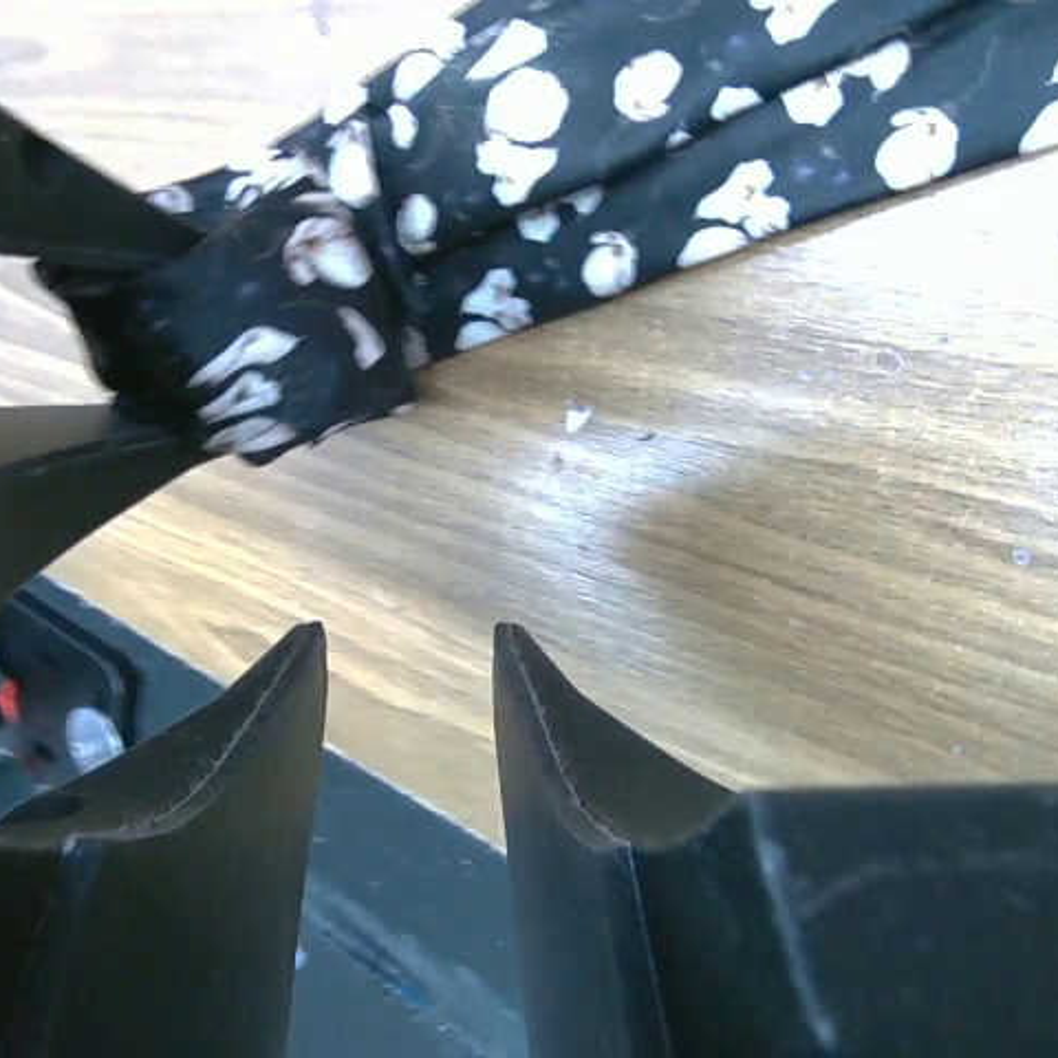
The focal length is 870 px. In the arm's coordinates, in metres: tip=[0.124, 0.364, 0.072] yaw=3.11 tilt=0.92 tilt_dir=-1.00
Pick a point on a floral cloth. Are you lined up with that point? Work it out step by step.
Floral cloth: pixel (556, 155)
Spot straight below the gripper: (569, 586)
Gap right in the image ≈ 0.003 m
Gap up in the image ≈ 0.089 m
Image right, in the arm's axes = (cos(yaw), sin(yaw)) = (cos(3.11), sin(3.11)) = (-1.000, 0.032)
Image up, in the arm's axes = (-sin(yaw), cos(yaw)) = (-0.032, -1.000)
Move = gap right × image right + gap up × image up = 0.003 × (-1.000, 0.032) + 0.089 × (-0.032, -1.000) = (-0.006, -0.089) m
New position = tip + move = (0.124, 0.364) + (-0.006, -0.089) = (0.118, 0.275) m
Length of the move = √((-0.006)² + (-0.089)²) = 0.089 m
Lined up (within 0.02 m)? 0.089 ≥ 0.02, so no
